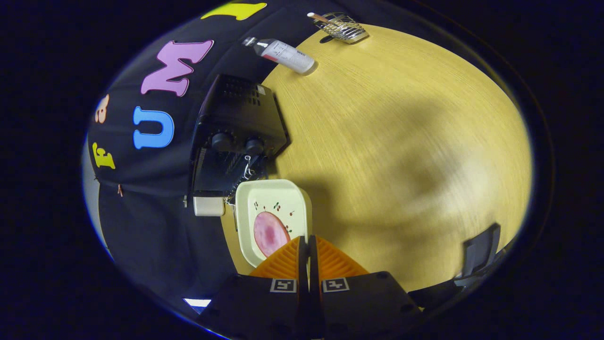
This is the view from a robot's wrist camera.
Measured from the camera, the farther of the pale handle near x=208, y=206 and the black toaster oven near x=236, y=137 is the pale handle.
Comparing how far the square cream plate near x=264, y=193 and the light wooden table near x=401, y=141 are from the camera, the farther is the square cream plate.
From the lens, pixel x=277, y=199 is about 19.3 centimetres away.
For pixel x=414, y=210 versus pixel x=239, y=139, closer to the camera is pixel x=414, y=210.
